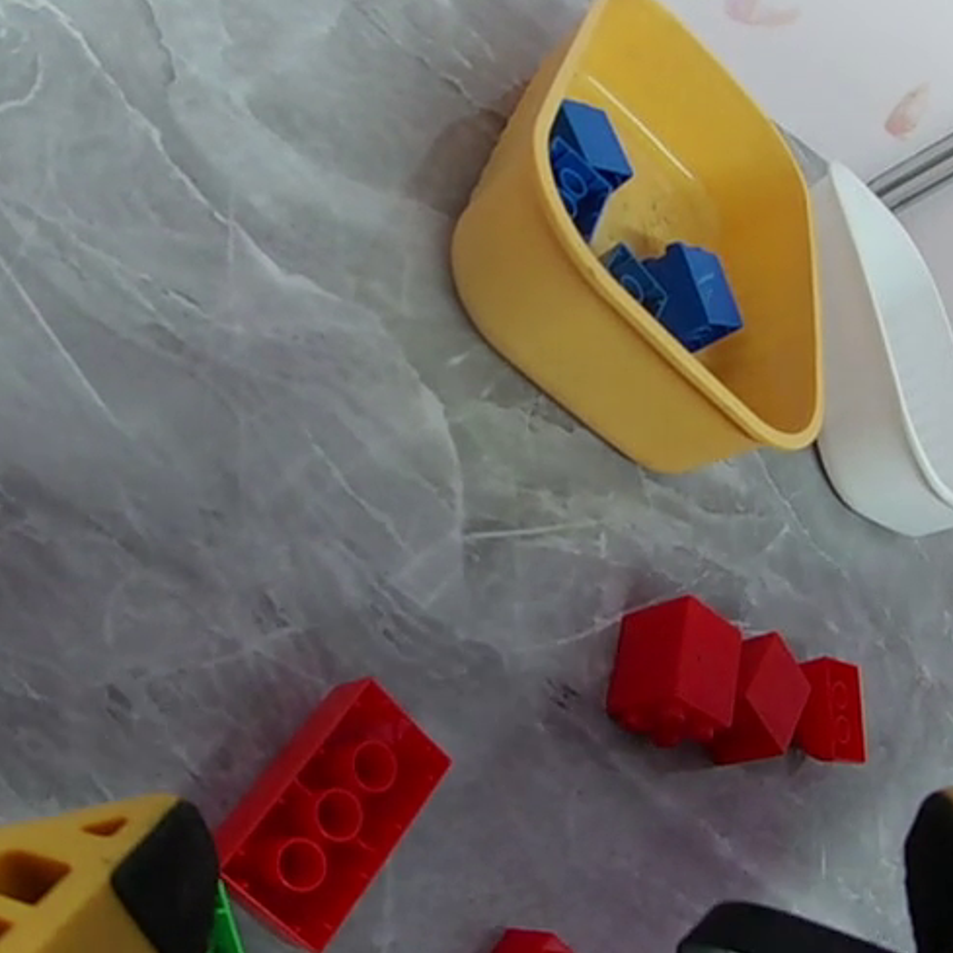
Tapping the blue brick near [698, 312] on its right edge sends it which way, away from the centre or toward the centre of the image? toward the centre
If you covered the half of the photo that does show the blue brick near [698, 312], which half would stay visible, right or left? left
